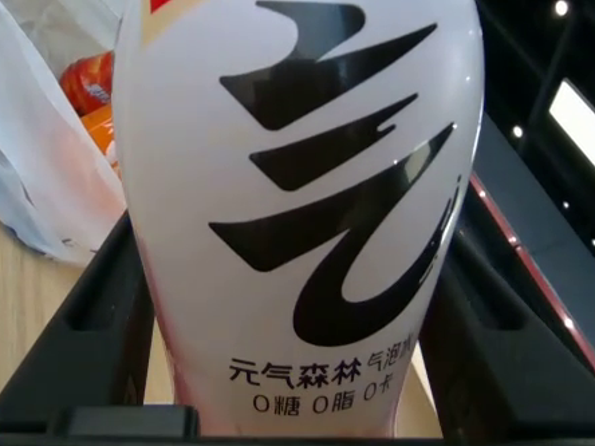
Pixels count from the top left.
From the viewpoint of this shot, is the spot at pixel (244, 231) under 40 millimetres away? No
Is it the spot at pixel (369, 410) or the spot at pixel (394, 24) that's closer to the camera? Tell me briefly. I'd say the spot at pixel (394, 24).
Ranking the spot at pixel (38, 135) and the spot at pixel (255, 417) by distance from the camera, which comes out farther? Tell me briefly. the spot at pixel (38, 135)
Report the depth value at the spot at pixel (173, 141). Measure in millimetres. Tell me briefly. The camera is 63 millimetres from the spot at pixel (173, 141).
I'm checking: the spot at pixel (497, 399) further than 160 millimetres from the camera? No
